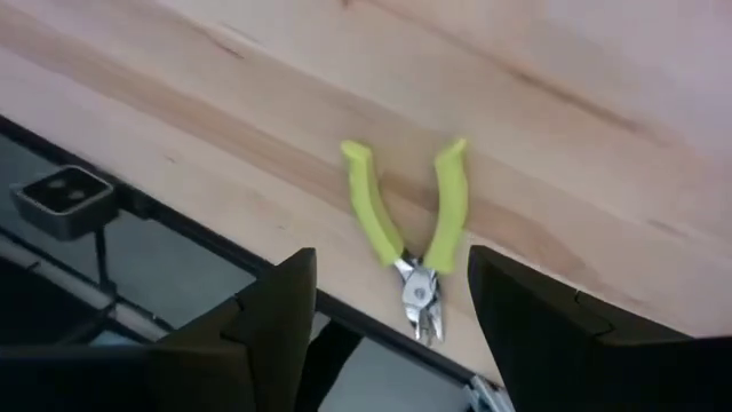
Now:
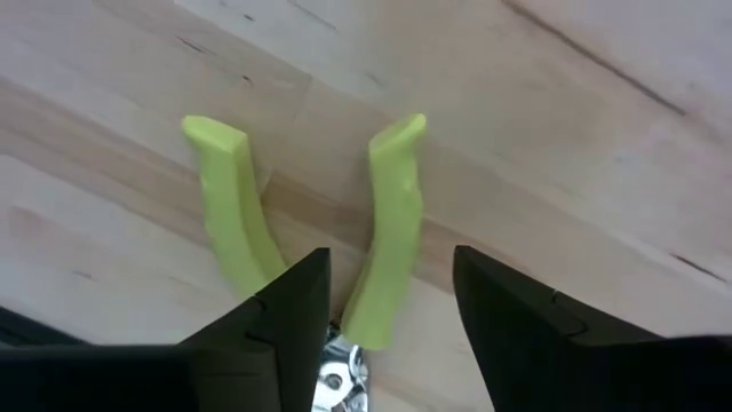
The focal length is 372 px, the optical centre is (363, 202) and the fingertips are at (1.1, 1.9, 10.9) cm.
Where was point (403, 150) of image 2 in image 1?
[453, 160]
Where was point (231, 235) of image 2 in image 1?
[365, 210]
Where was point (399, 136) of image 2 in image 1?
[450, 152]
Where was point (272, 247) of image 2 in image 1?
[386, 215]
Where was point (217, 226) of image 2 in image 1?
[358, 204]
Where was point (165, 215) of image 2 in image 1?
[325, 194]
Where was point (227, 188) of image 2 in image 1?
[362, 181]
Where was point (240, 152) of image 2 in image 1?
[369, 161]
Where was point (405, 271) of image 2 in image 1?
[458, 229]
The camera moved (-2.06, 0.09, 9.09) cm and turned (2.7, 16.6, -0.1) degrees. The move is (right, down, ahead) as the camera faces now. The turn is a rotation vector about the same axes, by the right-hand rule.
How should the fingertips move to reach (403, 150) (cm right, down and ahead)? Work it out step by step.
Match in image 1: (453, 160)
Lens distortion: small
Without the rotation = (453, 160) rotated by (-2.7, -16.6, 0.1) degrees = (343, 179)
Disparity in x = 343 − 403 = -60 px
Pixels from centre = 343 − 363 = -20 px
Depth = (focal length × move right − pixels from centre × move ahead) ÷ disparity = (372 × (-2.06) − (-20) × 9.09) ÷ (-60) = (-766.32 − (-181.8)) ÷ (-60) = -584.52 ÷ (-60) = 9.7 cm
Right of the camera = (x − centre x) × depth ÷ focal length = (403 − 363) × 9.7 ÷ 372 = 1.0 cm
Down from the camera = (y − centre y) × depth ÷ focal length = (150 − 202) × 9.7 ÷ 372 = -1.4 cm
From the fingertips = (right, down, depth) − fingertips = (1.0, -1.4, 9.7) − (1.1, 1.9, 10.9) = (-0.1, -3.3, -1.2) cm
Would the fingertips close on that exact spot? no
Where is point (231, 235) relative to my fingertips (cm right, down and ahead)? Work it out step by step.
Match in image 1: (365, 210)
Lens distortion: small
Without the rotation = (365, 210) rotated by (-2.7, -16.6, 0.1) degrees = (254, 228)
Disparity in x = 254 − 231 = 23 px
Pixels from centre = 254 − 363 = -109 px
Depth = (focal length × move right − pixels from centre × move ahead) ÷ disparity = (372 × (-2.06) − (-109) × 9.09) ÷ 23 = (-766.32 − (-990.81)) ÷ 23 = 224.49 ÷ 23 = 9.8 cm
Right of the camera = (x − centre x) × depth ÷ focal length = (231 − 363) × 9.8 ÷ 372 = -3.5 cm
Down from the camera = (y − centre y) × depth ÷ focal length = (235 − 202) × 9.8 ÷ 372 = 0.9 cm
From the fingertips = (right, down, depth) − fingertips = (-3.5, 0.9, 9.8) − (1.1, 1.9, 10.9) = (-4.6, -1.0, -1.1) cm
Would the fingertips close on that exact spot? maybe
